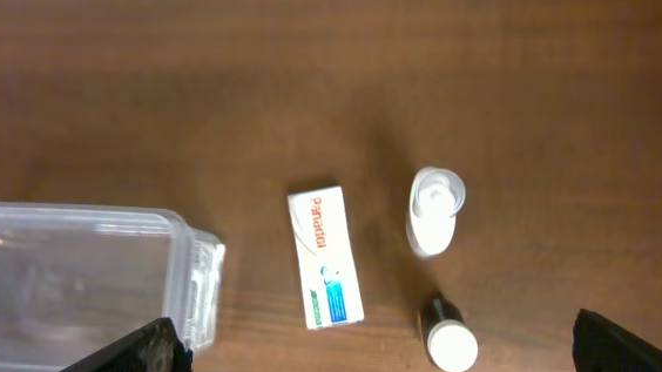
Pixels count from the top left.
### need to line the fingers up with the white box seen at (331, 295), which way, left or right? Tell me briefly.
My answer: left.

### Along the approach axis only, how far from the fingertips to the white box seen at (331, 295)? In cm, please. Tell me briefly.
Approximately 19.7 centimeters.

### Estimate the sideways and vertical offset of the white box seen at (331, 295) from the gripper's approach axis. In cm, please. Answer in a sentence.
Shift 2.7 centimeters to the left and 14.4 centimeters down.

